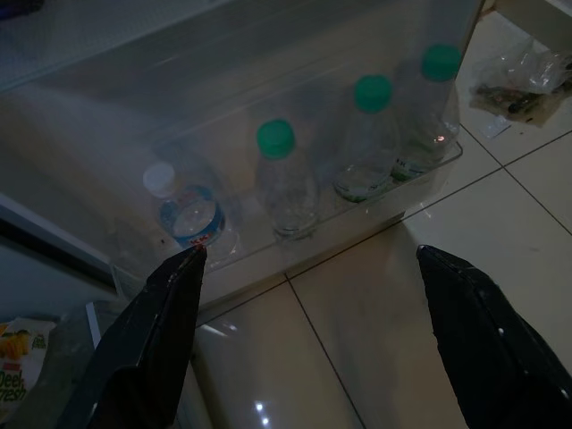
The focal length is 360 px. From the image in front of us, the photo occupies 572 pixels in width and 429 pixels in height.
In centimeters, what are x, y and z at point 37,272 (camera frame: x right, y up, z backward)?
(-24.2, -5.6, -34.5)

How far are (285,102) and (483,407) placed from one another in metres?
0.297

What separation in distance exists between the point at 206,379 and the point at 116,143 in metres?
0.498

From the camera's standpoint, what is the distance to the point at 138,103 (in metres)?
0.273

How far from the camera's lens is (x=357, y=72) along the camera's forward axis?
325 millimetres

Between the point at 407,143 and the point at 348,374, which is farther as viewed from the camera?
the point at 348,374

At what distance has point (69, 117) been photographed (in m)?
0.254

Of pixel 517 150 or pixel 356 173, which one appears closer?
pixel 356 173

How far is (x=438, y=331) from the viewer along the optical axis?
95 mm

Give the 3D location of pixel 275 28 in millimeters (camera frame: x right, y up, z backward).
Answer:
(-8, 140, -266)

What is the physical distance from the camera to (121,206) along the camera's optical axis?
1.157 feet

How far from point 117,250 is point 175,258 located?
29.0 cm

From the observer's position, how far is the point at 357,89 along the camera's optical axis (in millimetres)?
314

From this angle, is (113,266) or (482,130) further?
(482,130)

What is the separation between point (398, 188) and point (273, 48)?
0.203 meters

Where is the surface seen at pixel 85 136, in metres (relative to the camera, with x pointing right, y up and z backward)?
(-0.157, 0.062, -0.277)

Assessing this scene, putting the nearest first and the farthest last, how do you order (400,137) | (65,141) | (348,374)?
1. (65,141)
2. (400,137)
3. (348,374)

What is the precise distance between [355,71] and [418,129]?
91 mm

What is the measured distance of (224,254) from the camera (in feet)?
1.320

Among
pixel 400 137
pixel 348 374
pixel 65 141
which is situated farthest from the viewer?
pixel 348 374

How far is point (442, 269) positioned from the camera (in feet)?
0.308

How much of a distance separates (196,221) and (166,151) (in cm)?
6.9

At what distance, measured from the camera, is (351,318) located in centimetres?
65.3
